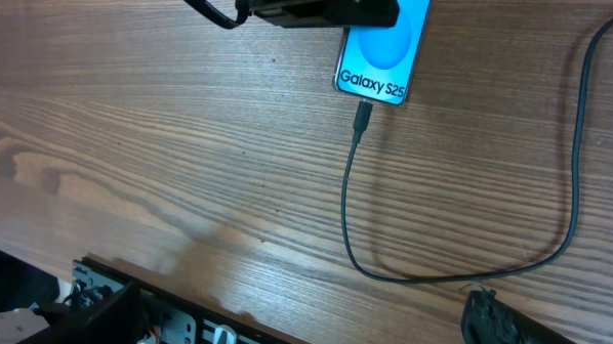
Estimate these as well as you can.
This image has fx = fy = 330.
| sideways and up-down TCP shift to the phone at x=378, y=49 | right by 6cm / up by 6cm |
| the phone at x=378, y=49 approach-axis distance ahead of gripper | 22cm |
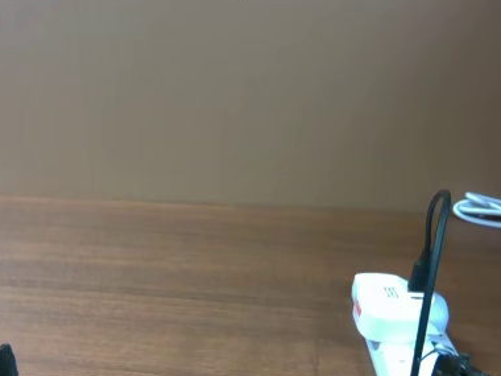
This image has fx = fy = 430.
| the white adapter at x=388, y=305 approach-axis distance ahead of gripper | 21cm |
